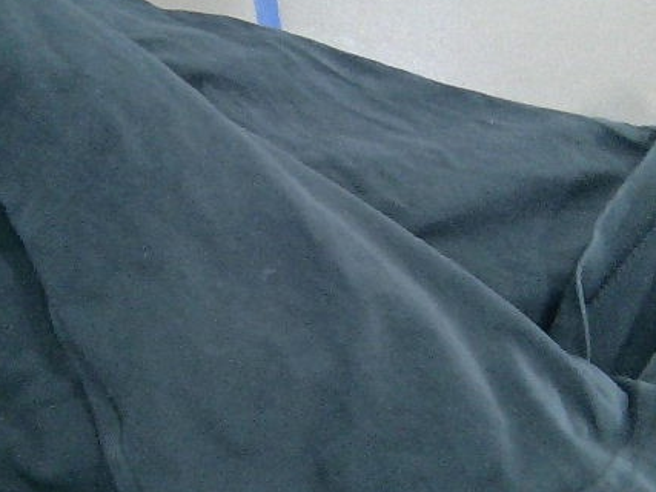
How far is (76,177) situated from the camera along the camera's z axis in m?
0.23

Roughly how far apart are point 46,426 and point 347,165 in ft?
0.45

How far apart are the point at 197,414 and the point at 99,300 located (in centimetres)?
4.7

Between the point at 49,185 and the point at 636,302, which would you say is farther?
the point at 636,302

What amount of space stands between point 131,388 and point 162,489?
0.03 metres

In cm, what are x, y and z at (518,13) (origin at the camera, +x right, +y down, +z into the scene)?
(8.7, -10.6, 33.6)

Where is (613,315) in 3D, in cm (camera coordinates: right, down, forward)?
(10.3, 2.5, 26.0)

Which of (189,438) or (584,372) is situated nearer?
(189,438)

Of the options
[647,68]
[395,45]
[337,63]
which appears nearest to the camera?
[337,63]

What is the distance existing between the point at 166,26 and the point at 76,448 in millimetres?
168

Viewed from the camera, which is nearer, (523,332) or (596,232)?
(523,332)

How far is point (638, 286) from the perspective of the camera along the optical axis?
26.6cm

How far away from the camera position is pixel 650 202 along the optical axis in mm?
276

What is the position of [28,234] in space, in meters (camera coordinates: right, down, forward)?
(-0.095, -0.004, 0.221)

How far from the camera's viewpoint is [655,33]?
347 mm

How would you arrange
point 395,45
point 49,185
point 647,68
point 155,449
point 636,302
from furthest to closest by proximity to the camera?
point 647,68, point 395,45, point 636,302, point 49,185, point 155,449

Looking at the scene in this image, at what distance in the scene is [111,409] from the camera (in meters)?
0.21

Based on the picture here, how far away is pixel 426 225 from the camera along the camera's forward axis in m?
0.26

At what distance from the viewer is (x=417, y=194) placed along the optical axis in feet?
0.87

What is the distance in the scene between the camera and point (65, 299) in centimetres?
21.6

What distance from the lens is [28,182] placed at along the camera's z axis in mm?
226

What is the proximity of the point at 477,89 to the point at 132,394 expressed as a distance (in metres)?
0.20

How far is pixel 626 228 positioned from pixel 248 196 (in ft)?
0.47
